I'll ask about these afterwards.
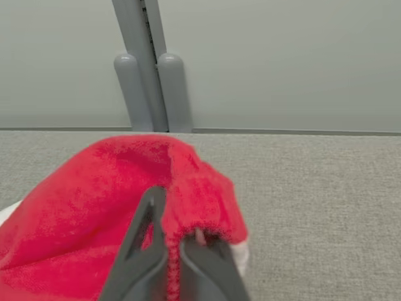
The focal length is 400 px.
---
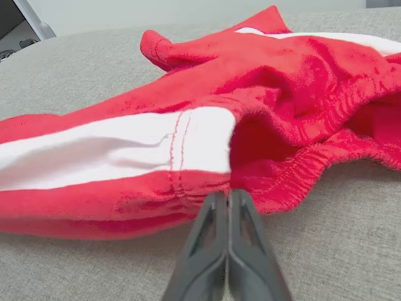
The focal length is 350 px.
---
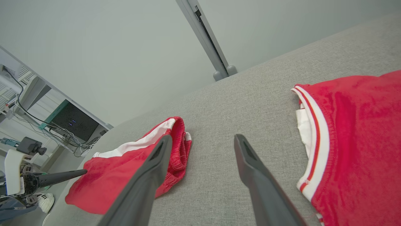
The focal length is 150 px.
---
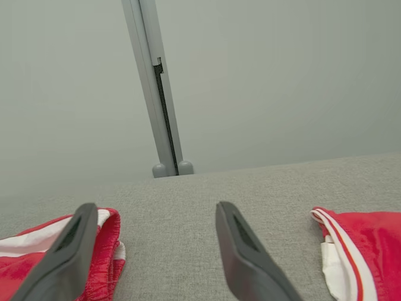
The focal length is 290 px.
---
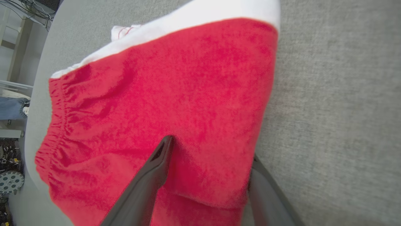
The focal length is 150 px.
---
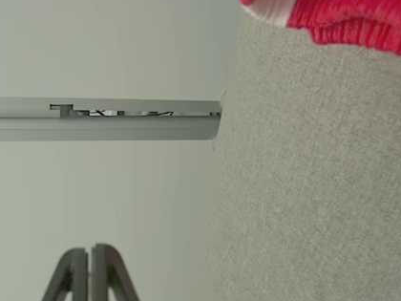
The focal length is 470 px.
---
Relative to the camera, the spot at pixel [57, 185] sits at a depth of 27.6in.
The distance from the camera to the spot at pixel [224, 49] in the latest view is 27.3in.
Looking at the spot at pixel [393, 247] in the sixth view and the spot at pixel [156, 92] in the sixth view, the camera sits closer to the spot at pixel [393, 247] in the sixth view.
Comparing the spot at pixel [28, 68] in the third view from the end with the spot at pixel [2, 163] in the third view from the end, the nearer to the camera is the spot at pixel [28, 68] in the third view from the end.
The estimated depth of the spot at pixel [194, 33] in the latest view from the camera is 26.6in.
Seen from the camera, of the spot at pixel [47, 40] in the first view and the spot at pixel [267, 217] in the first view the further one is the spot at pixel [47, 40] in the first view.
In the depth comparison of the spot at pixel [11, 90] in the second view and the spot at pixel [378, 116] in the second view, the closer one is the spot at pixel [378, 116] in the second view.
